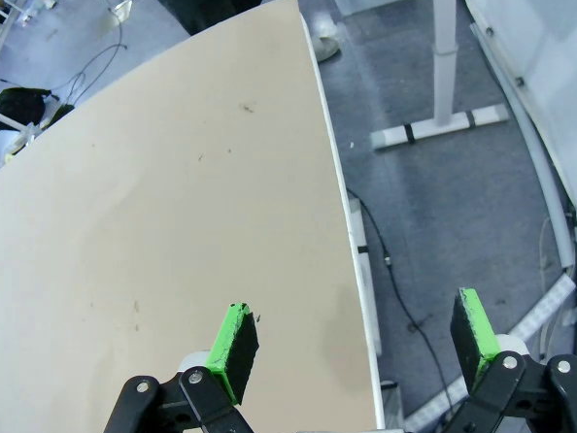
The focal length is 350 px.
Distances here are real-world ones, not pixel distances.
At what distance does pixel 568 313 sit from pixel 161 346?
1.326 metres

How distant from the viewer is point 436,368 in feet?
3.565

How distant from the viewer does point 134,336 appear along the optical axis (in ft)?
1.068

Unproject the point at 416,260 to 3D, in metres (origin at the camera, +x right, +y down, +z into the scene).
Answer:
(0.455, 0.155, 1.200)

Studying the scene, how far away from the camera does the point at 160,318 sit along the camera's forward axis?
1.054 feet

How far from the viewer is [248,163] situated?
339 millimetres

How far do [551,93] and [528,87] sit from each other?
16.7 cm

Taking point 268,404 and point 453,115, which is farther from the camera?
point 453,115

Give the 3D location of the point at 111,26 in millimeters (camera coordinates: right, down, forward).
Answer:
(-1450, -1581, 2385)

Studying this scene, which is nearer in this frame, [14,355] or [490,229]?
[14,355]

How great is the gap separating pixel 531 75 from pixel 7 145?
378.8 centimetres

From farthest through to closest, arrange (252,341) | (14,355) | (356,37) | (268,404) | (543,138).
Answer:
(356,37) > (543,138) > (14,355) > (268,404) > (252,341)

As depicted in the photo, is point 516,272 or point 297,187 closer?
point 297,187

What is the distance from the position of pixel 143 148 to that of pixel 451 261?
1.094 m

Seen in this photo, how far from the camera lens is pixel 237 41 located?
1.311 ft

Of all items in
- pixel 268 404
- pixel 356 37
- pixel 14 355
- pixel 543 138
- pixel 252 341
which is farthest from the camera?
pixel 356 37

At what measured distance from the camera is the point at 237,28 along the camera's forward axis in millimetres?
406

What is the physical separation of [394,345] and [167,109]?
1.085 meters

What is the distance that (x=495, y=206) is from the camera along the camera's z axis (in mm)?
1147

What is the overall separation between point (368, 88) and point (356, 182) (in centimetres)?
43.1

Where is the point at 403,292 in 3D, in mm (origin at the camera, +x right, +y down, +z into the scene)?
(407, 267, 1188)

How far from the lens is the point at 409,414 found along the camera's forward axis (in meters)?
1.065

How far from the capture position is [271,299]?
0.292 m
